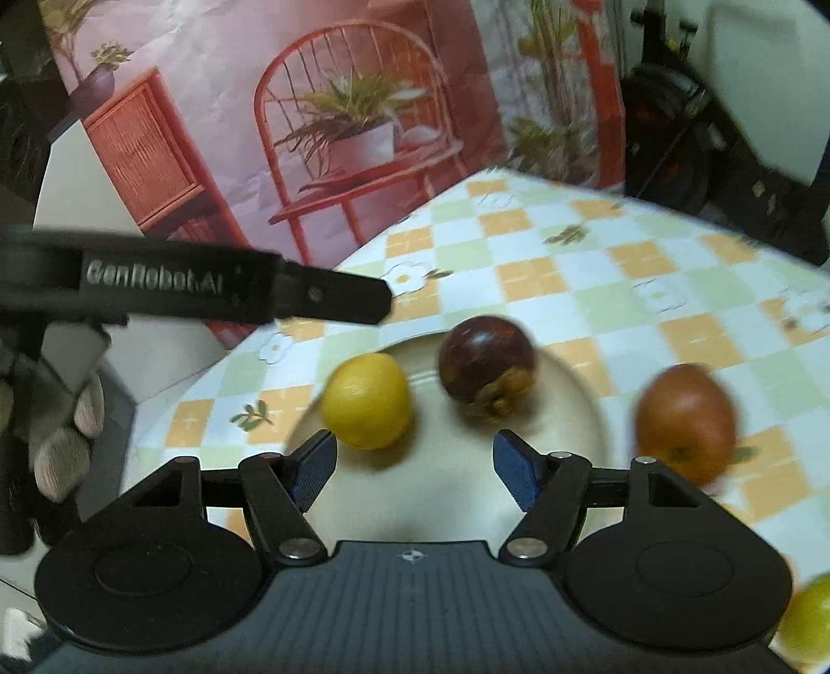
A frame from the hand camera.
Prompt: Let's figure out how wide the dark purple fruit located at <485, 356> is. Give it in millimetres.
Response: 54

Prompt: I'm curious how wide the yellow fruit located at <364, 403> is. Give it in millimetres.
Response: 52

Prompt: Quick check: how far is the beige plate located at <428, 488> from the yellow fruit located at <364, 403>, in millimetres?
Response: 62

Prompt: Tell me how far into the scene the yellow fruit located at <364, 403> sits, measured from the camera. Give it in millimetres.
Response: 213

